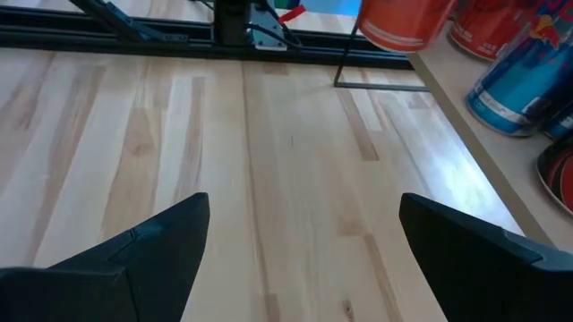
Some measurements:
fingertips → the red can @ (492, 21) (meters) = 0.255
